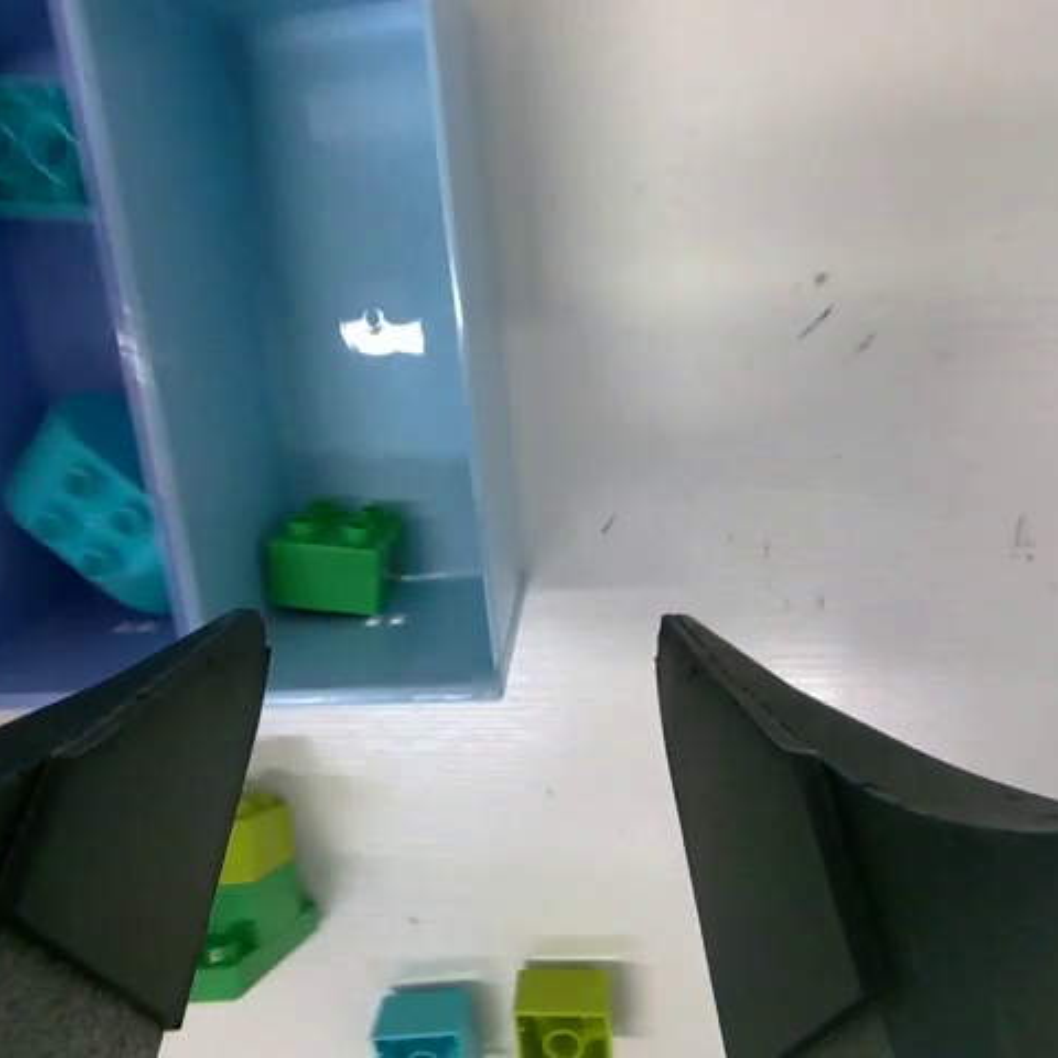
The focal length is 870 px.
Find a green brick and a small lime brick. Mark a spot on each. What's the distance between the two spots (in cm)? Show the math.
Green brick: pixel (331, 560), depth ~ 23.7 cm
Small lime brick: pixel (563, 1001), depth ~ 28.5 cm
Gap in the image plane ~ 16.3 cm
Depth gap = 28.5 - 23.7 = 4.8 cm
Distance = sqrt(gap in the image plane**2 + depth gap**2) = sqrt(16.3**2 + 4.8**2) = 17.0 cm
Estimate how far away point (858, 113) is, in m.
0.22
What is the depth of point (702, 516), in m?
0.26
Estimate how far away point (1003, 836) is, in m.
0.05
